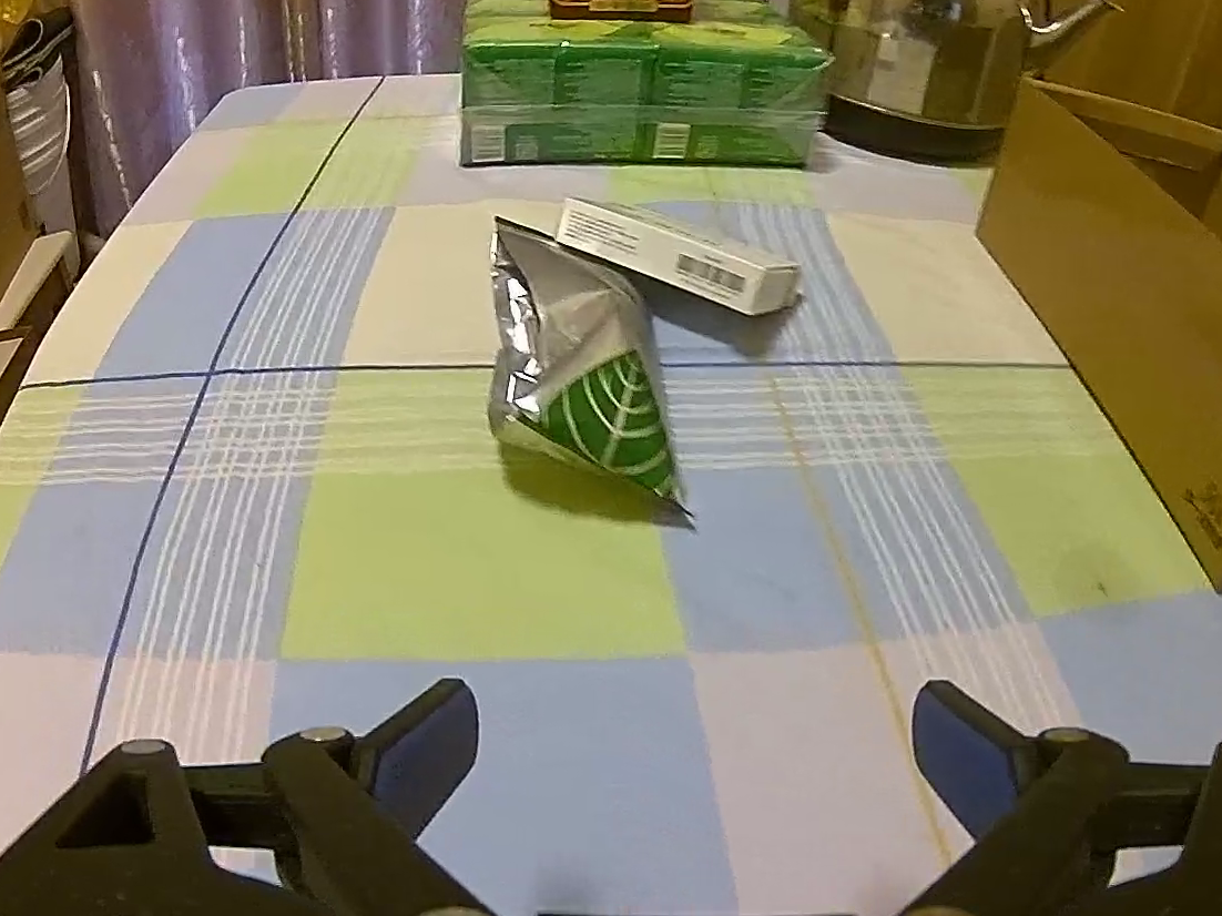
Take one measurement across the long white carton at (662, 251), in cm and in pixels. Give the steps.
Real span ≈ 13.6 cm
Edge pixels: (559, 216), (798, 297)
Span in pixels = sqrt((798 - 559)^2 + (297 - 216)^2) = 252 px
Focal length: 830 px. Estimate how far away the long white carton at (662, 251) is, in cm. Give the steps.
Distance = focal length * real span / span in pixels = 830 * 13.6 / 252 = 44.8 cm
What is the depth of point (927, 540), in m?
0.348
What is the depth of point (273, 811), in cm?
8.4
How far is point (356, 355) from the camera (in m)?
0.389
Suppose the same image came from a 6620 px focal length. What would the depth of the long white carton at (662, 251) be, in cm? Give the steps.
Distance = focal length * real span / span in pixels = 6620 * 13.6 / 252 = 357.3 cm
